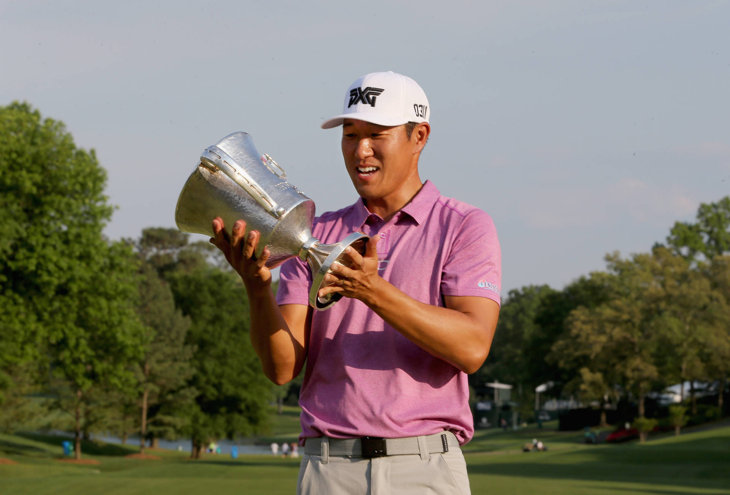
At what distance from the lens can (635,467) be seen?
28.9m

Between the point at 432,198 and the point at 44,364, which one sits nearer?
the point at 432,198

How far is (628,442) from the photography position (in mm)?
55188

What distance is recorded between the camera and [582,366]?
215ft

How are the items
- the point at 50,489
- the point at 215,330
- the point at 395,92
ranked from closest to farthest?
1. the point at 395,92
2. the point at 50,489
3. the point at 215,330

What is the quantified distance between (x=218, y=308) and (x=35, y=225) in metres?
30.0

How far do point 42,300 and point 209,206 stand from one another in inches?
1173

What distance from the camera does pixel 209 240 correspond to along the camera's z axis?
9.41ft

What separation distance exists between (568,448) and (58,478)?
35908mm

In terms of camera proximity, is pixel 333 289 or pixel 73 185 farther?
pixel 73 185

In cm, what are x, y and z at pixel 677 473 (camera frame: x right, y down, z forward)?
(1041, 753, 2658)

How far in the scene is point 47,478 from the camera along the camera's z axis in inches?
960

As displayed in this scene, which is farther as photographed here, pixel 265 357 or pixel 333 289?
pixel 265 357

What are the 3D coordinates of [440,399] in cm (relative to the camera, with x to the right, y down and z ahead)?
(29, 58, 307)

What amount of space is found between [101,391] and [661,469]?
34973mm

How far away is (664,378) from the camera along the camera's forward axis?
53812 millimetres

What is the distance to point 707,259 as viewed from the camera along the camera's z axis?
77.2m

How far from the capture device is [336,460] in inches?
121

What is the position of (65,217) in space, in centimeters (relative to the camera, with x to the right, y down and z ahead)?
(-1143, -113, 3048)

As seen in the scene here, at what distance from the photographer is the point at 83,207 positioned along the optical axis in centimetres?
3114

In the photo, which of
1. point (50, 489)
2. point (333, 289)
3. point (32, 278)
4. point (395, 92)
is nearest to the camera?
point (333, 289)

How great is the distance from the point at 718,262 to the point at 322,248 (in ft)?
193

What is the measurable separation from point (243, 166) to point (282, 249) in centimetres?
34
